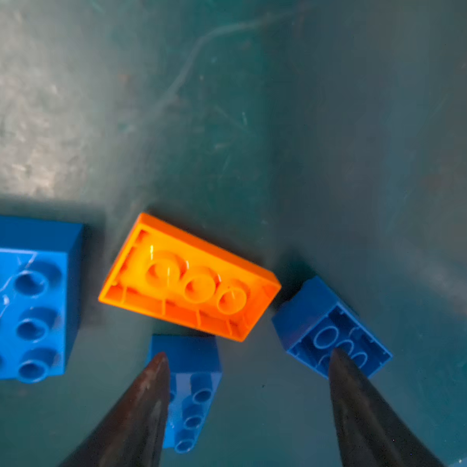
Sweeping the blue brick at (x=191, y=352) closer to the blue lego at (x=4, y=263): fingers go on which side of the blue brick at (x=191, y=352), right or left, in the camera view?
right

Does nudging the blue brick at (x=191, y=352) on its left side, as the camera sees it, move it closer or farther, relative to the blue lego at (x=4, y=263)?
farther

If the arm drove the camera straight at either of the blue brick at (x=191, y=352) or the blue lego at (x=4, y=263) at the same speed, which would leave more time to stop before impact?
the blue brick

